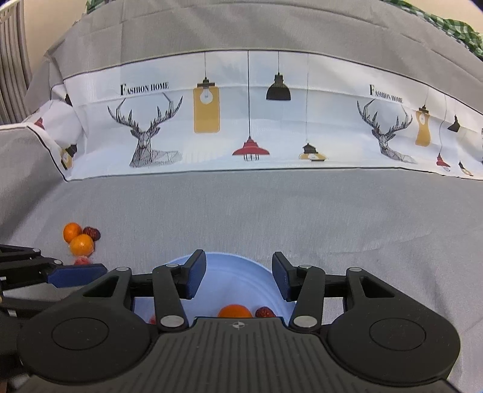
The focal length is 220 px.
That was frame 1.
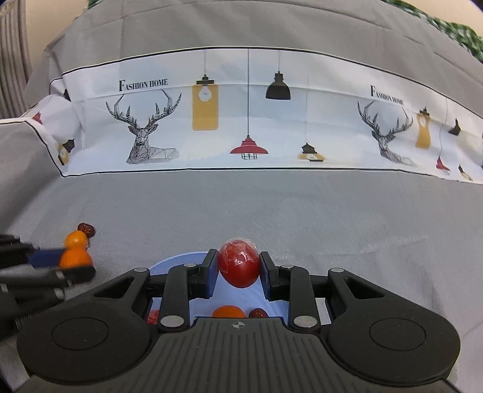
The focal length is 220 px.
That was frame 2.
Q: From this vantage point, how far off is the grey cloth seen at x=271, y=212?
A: In this image, the depth of the grey cloth seen at x=271, y=212 is roughly 0.361 m.
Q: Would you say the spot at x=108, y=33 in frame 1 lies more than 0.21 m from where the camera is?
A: yes
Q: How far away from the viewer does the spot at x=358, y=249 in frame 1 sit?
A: Relative to the camera, the spot at x=358, y=249 in frame 1 sits at a depth of 0.303 m.
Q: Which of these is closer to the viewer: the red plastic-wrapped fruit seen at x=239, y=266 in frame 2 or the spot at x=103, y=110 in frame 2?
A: The red plastic-wrapped fruit seen at x=239, y=266 in frame 2 and the spot at x=103, y=110 in frame 2 differ in depth, and the closer of them is the red plastic-wrapped fruit seen at x=239, y=266 in frame 2.
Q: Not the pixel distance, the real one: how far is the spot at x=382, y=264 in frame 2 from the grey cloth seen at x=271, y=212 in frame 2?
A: The distance of the spot at x=382, y=264 in frame 2 from the grey cloth seen at x=271, y=212 in frame 2 is about 0.196 m.
